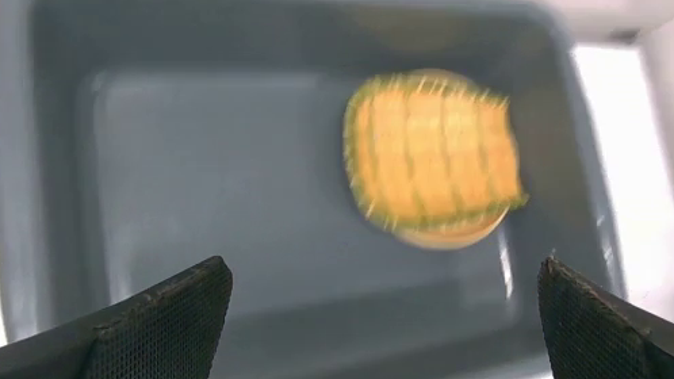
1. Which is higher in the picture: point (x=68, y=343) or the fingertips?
The fingertips are higher in the picture.
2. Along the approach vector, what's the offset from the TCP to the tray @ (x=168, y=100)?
Still 0.32 m.
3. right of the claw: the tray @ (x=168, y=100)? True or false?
false
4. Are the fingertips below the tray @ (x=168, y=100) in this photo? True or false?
True.
